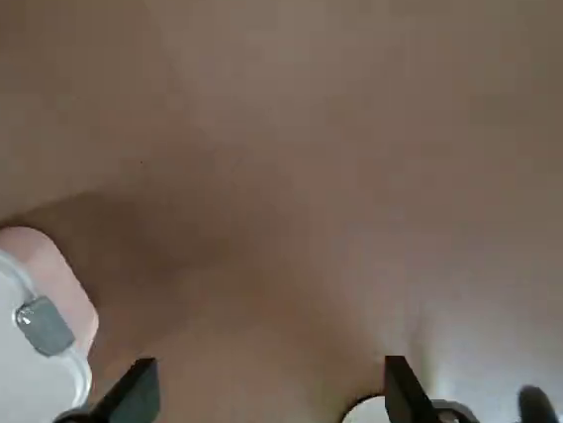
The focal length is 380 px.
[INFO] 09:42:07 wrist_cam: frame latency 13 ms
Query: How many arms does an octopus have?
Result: Eight arms
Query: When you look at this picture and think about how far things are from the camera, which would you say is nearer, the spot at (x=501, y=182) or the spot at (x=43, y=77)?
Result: the spot at (x=43, y=77)
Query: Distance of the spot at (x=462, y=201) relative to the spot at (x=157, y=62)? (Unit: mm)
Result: approximately 452 millimetres
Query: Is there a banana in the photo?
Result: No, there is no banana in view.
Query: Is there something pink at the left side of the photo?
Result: Yes, there is a pink object with a rounded corner at the left side.
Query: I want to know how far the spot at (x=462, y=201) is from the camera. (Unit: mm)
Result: approximately 556 millimetres
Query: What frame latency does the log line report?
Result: The log line reports a frame latency of 13 ms.
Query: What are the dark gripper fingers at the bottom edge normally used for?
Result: They are normally used for grasping and holding objects.
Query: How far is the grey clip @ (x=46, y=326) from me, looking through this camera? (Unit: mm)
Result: approximately 429 millimetres
